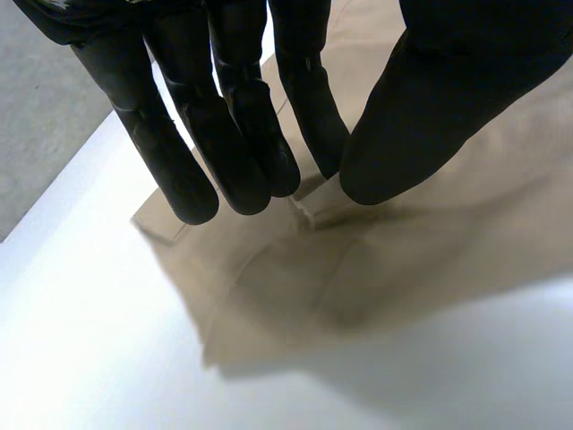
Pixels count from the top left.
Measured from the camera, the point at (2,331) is 12.4 in away.
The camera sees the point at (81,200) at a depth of 16.1 in.
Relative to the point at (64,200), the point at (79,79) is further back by 2.7 in.
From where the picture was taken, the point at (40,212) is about 18.0 in away.
